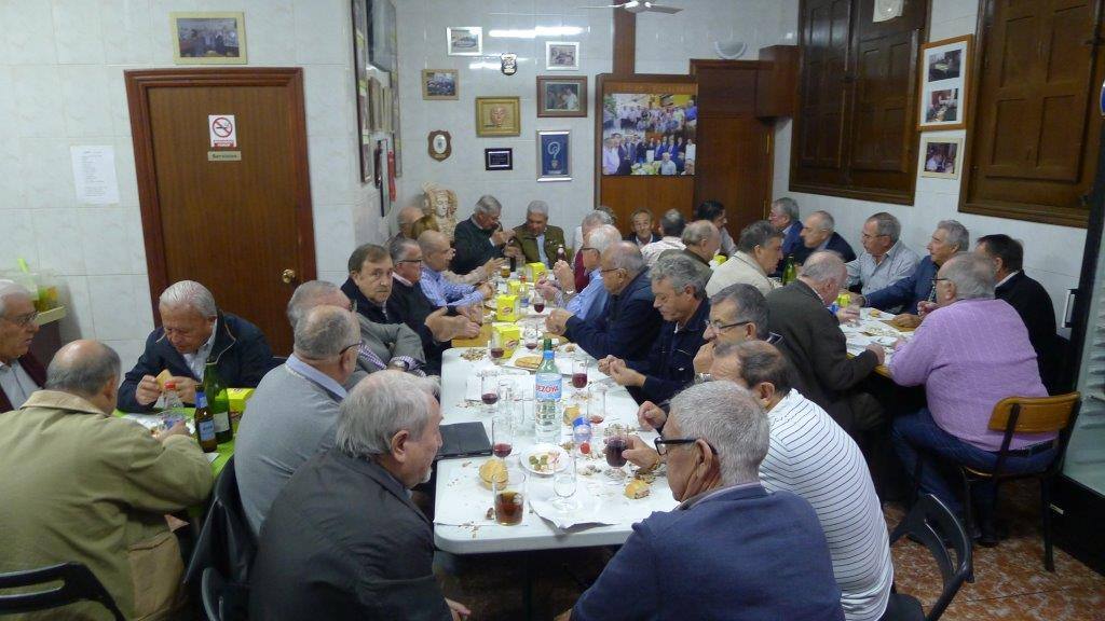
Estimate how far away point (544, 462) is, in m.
2.73
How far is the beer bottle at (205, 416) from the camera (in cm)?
301.0
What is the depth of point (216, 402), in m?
3.18
